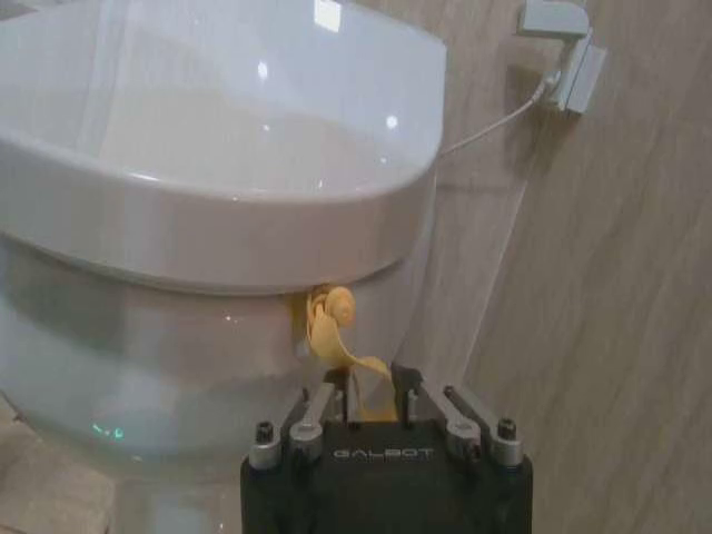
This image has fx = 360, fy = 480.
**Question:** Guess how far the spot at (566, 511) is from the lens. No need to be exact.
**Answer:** 0.51 m

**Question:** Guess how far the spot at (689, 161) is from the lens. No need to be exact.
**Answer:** 0.44 m

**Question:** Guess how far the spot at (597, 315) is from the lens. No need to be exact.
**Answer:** 0.54 m

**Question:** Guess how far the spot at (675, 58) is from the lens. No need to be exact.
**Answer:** 0.50 m

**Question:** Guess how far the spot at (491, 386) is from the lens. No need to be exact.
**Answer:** 0.83 m

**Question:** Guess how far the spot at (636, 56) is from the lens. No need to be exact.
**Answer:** 0.58 m

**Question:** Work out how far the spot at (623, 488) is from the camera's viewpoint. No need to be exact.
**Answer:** 0.43 m

